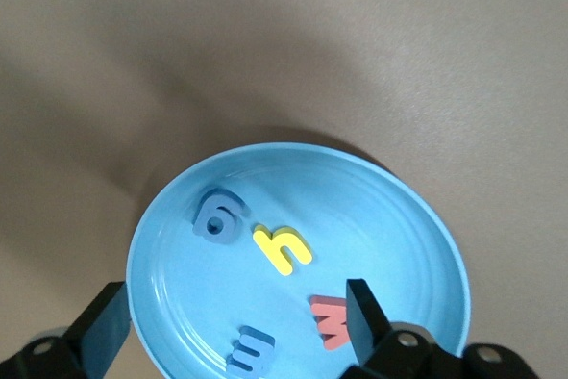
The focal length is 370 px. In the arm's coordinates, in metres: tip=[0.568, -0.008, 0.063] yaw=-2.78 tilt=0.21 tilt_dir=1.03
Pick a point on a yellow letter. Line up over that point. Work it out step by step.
Yellow letter: at (286, 237)
Where the gripper would land: (259, 227)
Gap right in the picture ~ 0.017 m
Gap up in the picture ~ -0.004 m
Picture right, in the arm's axes = (cos(yaw), sin(yaw)) = (cos(-2.78), sin(-2.78)) = (-0.935, -0.354)
Picture up, in the arm's axes = (-sin(yaw), cos(yaw)) = (0.354, -0.935)
Move = gap right * picture right + gap up * picture up = 0.017 * (-0.935, -0.354) + (-0.004) * (0.354, -0.935) = (-0.017, -0.002) m
Goal = tip + move = (0.568, -0.008) + (-0.017, -0.002) = (0.551, -0.010) m
Length of the move = sqrt((-0.017)**2 + (-0.002)**2) = 0.017 m
Lined up to begin with (within 0.02 m)? 0.017 < 0.02, so yes
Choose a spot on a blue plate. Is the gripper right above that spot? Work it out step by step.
Blue plate: at (197, 290)
Where the gripper would land: (259, 227)
Gap right in the picture ~ -0.042 m
Gap up in the picture ~ -0.048 m
Picture right, in the arm's axes = (cos(yaw), sin(yaw)) = (cos(-2.78), sin(-2.78)) = (-0.935, -0.354)
Picture up, in the arm's axes = (-sin(yaw), cos(yaw)) = (0.354, -0.935)
Move = gap right * picture right + gap up * picture up = -0.042 * (-0.935, -0.354) + (-0.048) * (0.354, -0.935) = (0.022, 0.060) m
Goal = tip + move = (0.568, -0.008) + (0.022, 0.060) = (0.590, 0.052) m
Length of the move = sqrt(0.022**2 + 0.060**2) = 0.064 m
Lined up (within 0.02 m)? 0.064 >= 0.02, so no
